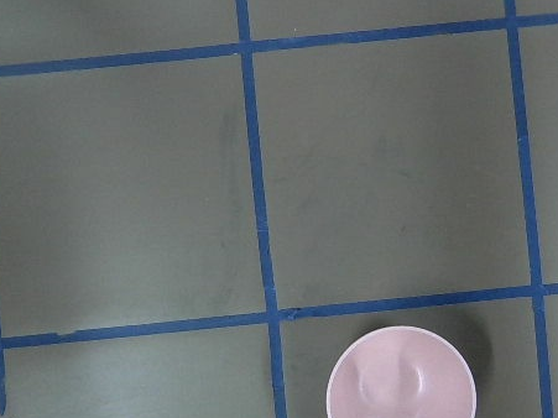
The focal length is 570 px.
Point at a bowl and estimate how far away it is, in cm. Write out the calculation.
Pixel: (401, 393)
Edges: (327, 401), (475, 401)
Span in pixels = 475 − 327 = 148 px
Real span ≈ 11.9 cm
Depth = focal length × real span / span in pixels = 570 × 11.9 / 148 = 45.8 cm
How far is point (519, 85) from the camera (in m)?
0.503
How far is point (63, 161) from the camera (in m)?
0.500
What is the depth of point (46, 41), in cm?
49.7
